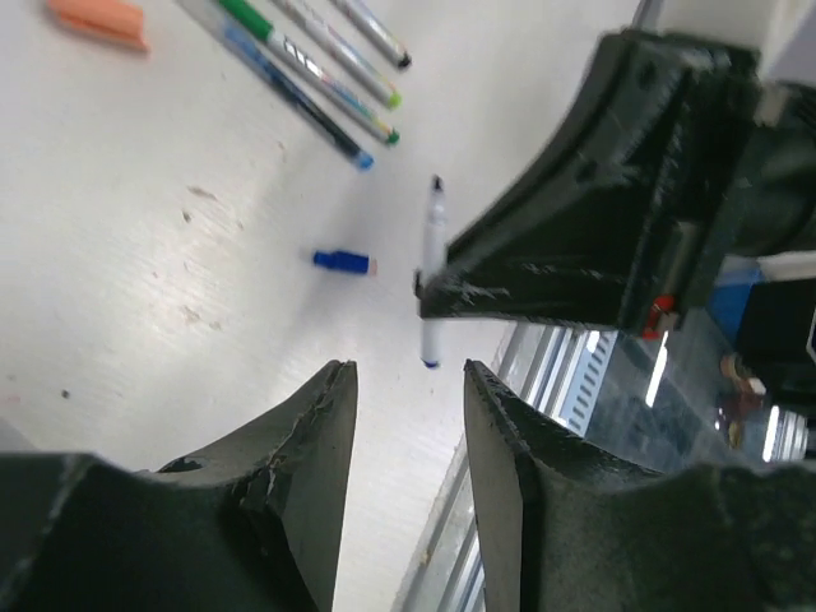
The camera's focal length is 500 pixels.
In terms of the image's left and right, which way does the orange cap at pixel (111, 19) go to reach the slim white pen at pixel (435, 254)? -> Right
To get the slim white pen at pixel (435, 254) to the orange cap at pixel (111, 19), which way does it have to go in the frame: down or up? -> Up
